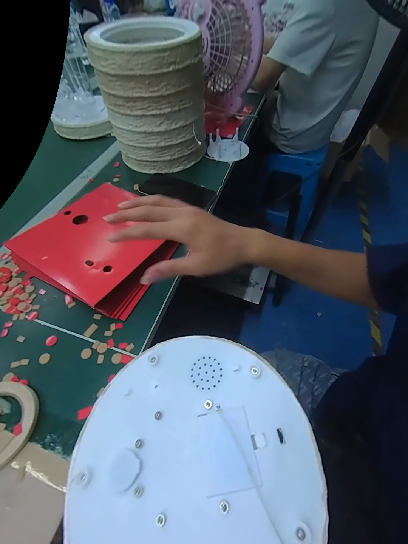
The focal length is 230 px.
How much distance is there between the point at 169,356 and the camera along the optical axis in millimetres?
256

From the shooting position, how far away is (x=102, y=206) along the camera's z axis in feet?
1.437

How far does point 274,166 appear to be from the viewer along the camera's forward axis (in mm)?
1078

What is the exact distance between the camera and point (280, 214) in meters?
1.254

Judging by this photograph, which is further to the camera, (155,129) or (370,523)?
(155,129)

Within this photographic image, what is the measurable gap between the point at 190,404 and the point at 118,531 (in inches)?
3.92

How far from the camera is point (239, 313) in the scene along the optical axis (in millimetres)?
1102

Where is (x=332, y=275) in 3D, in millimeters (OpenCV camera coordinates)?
(168, 5, 301)

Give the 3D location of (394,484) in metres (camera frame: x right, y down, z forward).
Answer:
(0.226, 0.252, 0.272)

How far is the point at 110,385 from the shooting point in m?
0.248

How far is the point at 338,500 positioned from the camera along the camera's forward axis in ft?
0.915

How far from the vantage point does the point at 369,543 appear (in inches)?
9.74

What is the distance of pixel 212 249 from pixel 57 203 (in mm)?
430

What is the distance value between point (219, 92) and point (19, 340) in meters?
0.723

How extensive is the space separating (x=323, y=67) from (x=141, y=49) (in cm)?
73.1

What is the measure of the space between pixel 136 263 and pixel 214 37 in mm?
570

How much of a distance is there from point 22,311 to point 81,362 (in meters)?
0.137

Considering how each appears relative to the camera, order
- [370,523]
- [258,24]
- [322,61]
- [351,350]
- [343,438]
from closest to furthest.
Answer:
1. [370,523]
2. [343,438]
3. [258,24]
4. [322,61]
5. [351,350]

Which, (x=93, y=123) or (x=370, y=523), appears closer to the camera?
(x=370, y=523)

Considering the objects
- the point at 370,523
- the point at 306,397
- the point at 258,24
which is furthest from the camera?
the point at 258,24

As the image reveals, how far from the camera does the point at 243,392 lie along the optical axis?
22.1cm

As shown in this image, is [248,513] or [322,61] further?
[322,61]

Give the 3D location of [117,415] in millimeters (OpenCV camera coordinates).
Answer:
(-86, 142, 227)
